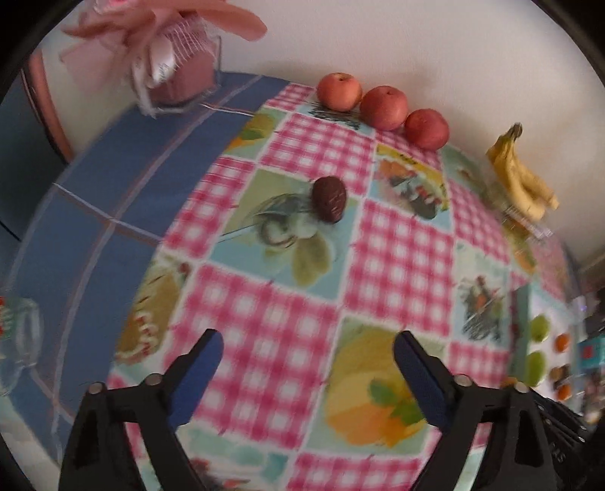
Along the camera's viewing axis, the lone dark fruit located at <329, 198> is 19 centimeters out.
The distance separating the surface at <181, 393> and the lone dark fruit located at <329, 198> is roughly 18 centimeters.
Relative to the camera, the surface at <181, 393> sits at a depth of 6 centimeters.
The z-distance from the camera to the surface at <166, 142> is 23 centimeters.
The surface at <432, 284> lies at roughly 21 centimeters from the camera.
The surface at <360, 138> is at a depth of 27 centimeters.
